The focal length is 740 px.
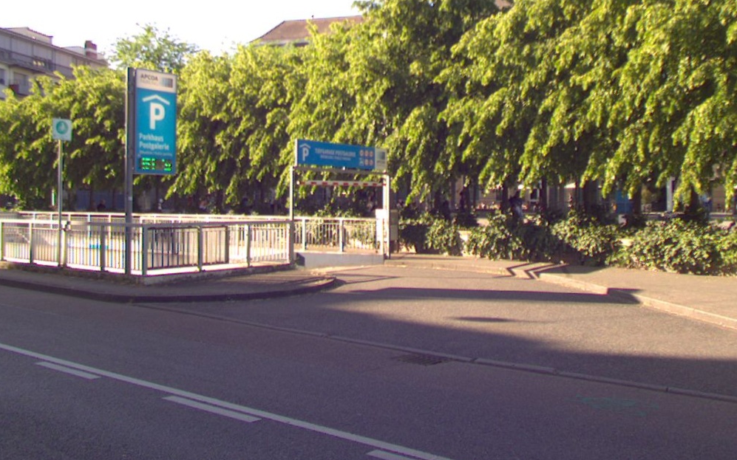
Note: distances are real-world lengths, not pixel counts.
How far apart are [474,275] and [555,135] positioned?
3.44 m

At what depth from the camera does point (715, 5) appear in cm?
1341

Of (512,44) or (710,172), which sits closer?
(710,172)

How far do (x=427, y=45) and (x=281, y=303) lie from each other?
10478mm

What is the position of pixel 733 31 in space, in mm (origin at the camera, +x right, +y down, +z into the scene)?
(6121, -3263, 12713)

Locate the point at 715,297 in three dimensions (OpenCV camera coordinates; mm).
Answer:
(5230, 971, 11643)

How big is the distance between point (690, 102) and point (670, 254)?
2.92 meters

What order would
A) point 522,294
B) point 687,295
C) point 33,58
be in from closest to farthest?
point 687,295 → point 522,294 → point 33,58

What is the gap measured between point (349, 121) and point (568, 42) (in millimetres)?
8505

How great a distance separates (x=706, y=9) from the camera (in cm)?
1378

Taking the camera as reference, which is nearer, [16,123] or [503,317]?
[503,317]

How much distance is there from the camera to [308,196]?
2655 centimetres

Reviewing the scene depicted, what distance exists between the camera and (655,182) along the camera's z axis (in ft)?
60.8

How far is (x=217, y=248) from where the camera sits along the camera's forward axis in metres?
14.6

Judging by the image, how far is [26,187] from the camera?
3422 centimetres

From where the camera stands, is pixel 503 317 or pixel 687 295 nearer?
pixel 503 317

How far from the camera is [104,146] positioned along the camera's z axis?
1239 inches

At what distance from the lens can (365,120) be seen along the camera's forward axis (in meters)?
20.7

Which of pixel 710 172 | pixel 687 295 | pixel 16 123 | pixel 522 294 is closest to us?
pixel 687 295

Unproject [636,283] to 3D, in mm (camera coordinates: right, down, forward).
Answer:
(4699, 904, 13426)

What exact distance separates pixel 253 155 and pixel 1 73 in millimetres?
55838

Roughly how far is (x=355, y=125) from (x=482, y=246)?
203 inches

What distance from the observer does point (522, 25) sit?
56.8ft
